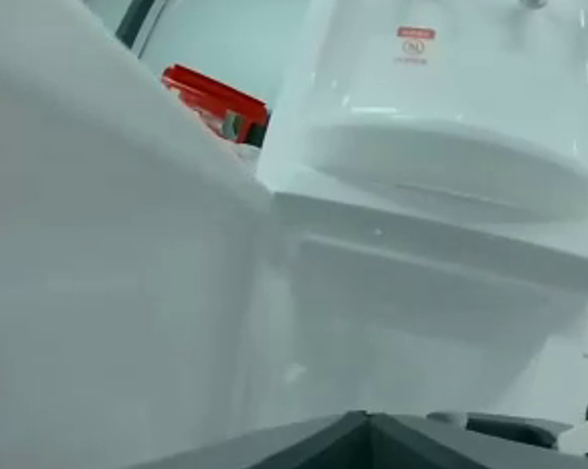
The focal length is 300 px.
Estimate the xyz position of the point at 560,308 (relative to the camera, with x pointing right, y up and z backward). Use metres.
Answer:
(0.207, -0.056, -0.177)

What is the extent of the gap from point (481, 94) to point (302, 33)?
0.161m

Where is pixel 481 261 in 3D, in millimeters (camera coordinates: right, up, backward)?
(144, -20, -206)

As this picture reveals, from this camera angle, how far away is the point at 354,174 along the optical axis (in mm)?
208

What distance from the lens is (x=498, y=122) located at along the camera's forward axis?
7.91 inches

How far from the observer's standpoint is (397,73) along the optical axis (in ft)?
0.778

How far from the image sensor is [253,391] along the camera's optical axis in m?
0.266

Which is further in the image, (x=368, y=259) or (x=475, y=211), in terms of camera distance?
(x=368, y=259)

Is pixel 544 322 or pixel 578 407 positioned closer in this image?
pixel 544 322

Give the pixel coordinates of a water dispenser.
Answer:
[455,75]

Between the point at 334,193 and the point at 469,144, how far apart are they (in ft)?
0.316

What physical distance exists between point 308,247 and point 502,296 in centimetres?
17.1

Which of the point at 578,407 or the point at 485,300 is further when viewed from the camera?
the point at 578,407

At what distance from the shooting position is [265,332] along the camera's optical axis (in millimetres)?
272

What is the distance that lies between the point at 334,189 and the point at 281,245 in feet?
0.258

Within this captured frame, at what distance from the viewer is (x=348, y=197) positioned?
211 mm

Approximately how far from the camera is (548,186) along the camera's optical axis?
14.9cm

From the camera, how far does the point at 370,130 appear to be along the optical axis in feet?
0.614
